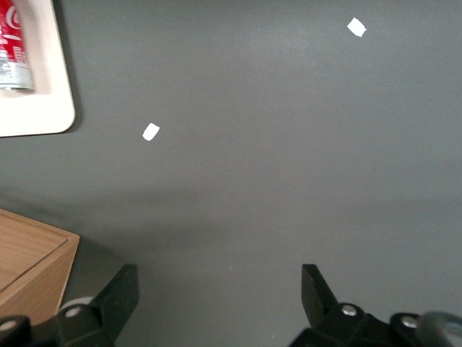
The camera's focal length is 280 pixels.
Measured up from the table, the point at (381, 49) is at 0.0 cm.
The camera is 47.9 cm above the table.
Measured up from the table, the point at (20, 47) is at 1.7 cm.
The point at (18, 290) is 16.2 cm above the table.
